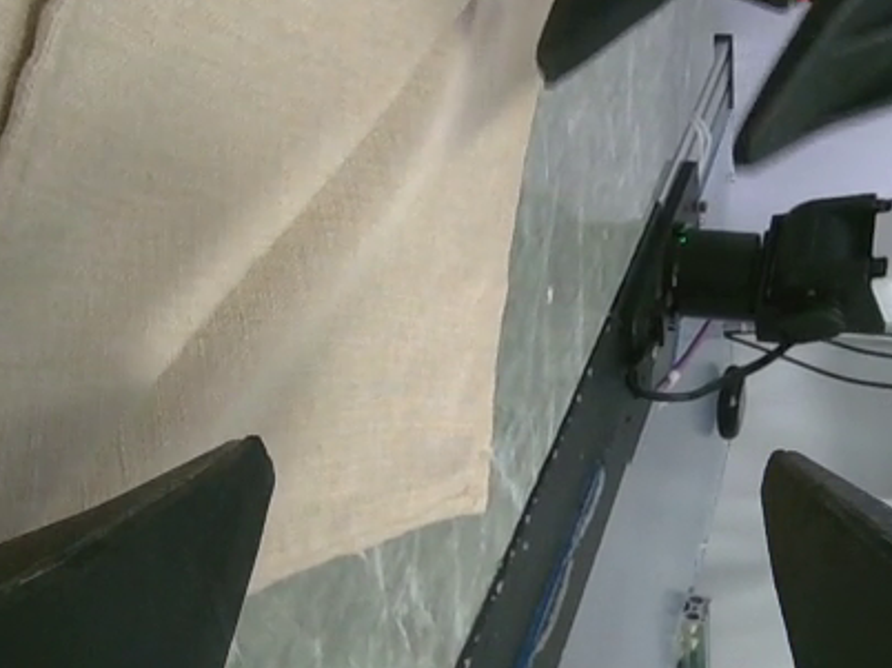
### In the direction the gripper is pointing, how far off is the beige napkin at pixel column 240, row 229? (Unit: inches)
2.7 in ahead.

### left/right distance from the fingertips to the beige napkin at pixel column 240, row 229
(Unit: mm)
For the beige napkin at pixel column 240, row 229: 65 mm left.

